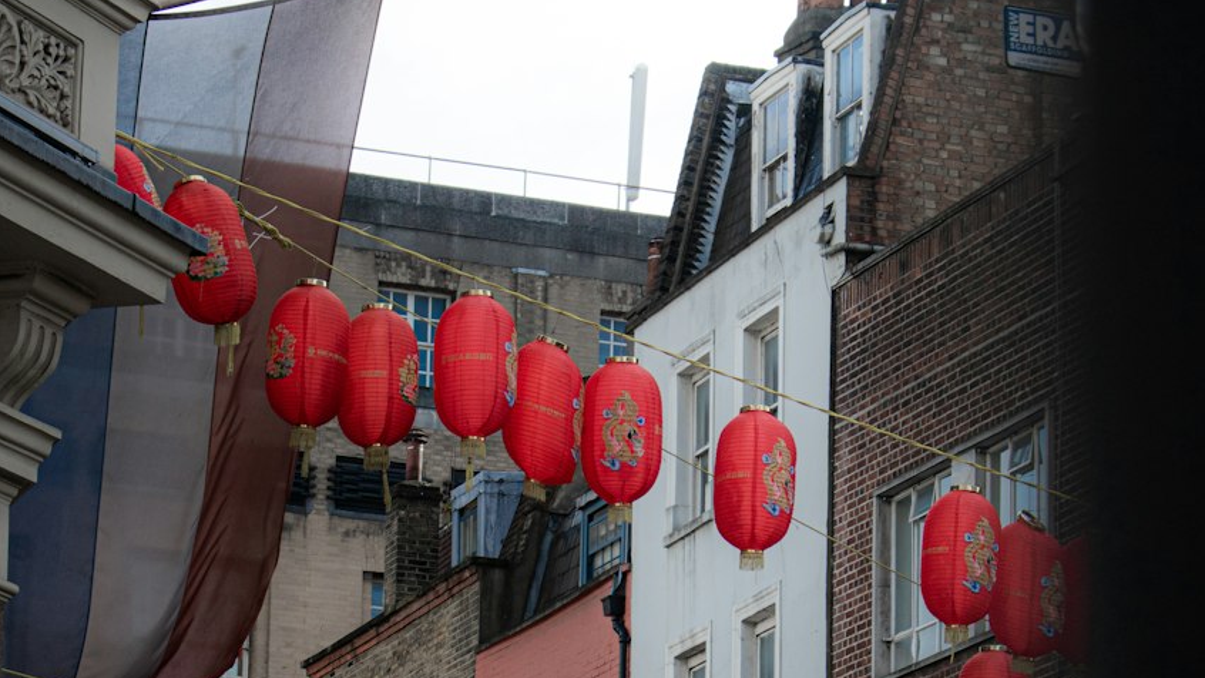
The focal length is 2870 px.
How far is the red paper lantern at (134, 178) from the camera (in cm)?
1375.8
